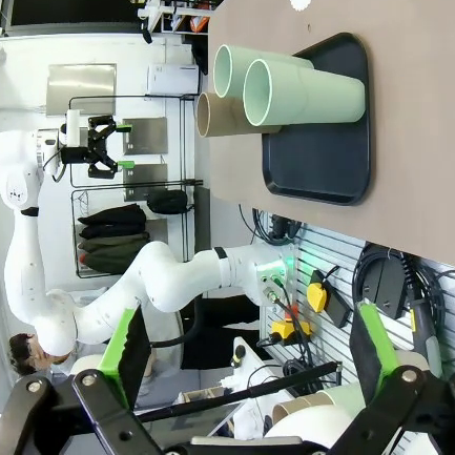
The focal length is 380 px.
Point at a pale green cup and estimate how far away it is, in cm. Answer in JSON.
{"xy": [284, 95], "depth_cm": 44.5}
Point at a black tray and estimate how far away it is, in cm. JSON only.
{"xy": [312, 161], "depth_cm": 65.7}
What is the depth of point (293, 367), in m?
0.96
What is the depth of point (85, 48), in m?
3.89
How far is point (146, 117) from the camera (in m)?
4.19
